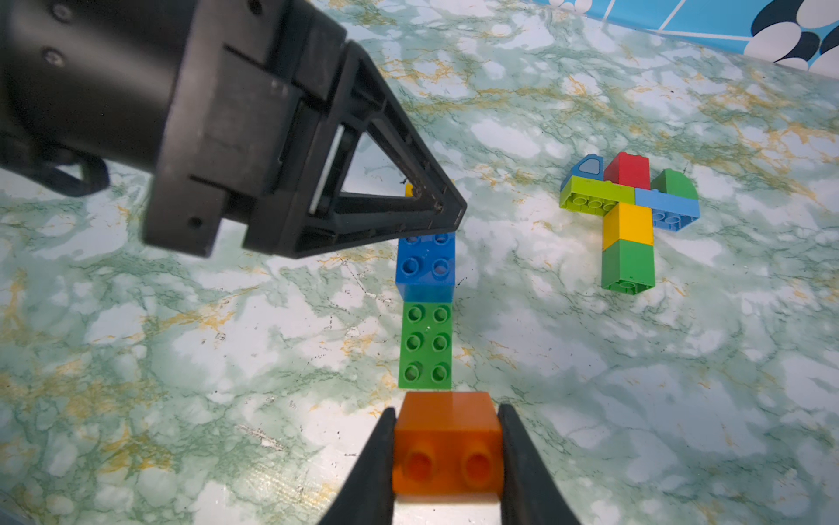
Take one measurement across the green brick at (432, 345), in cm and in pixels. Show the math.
Actual span ≈ 3.0 cm
Endpoints: (400, 345), (451, 346)
Span in the image = √((451 − 400)² + (346 − 345)²) = 51 px
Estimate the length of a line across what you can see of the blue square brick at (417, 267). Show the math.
Actual span ≈ 3.1 cm
Endpoints: (396, 267), (455, 267)
Span in the image = 455 − 396 = 59 px
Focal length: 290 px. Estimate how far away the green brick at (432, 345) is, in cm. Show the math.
Depth = focal length × actual span / span in the image = 290 × 3.0 / 51 = 17.1 cm
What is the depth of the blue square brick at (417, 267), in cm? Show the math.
Depth = focal length × actual span / span in the image = 290 × 3.1 / 59 = 15.2 cm
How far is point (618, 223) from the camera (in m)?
0.286
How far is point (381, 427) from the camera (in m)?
0.079
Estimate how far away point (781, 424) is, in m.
0.253
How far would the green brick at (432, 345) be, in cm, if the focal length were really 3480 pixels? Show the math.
Depth = focal length × actual span / span in the image = 3480 × 3.0 / 51 = 204.7 cm
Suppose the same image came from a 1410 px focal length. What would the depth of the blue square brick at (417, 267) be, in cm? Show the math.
Depth = focal length × actual span / span in the image = 1410 × 3.1 / 59 = 74.1 cm
